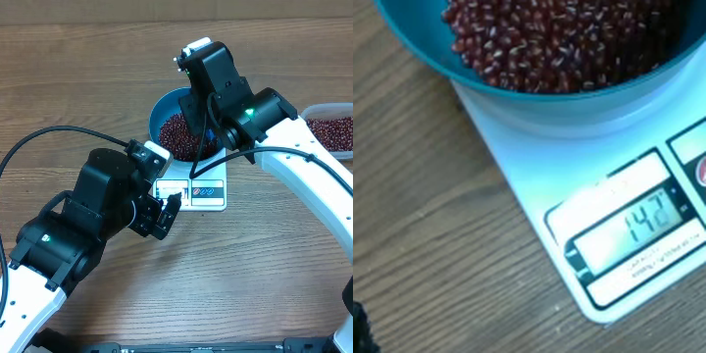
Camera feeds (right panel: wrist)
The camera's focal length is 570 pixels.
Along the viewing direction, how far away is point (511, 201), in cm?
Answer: 31.8 cm
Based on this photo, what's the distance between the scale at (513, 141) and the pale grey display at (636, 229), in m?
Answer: 0.079 m
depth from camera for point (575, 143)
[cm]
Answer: 29.8 cm
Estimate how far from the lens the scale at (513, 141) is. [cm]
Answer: 30.6 cm
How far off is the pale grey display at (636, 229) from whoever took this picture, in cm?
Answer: 28.6 cm
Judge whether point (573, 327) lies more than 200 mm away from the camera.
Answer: yes
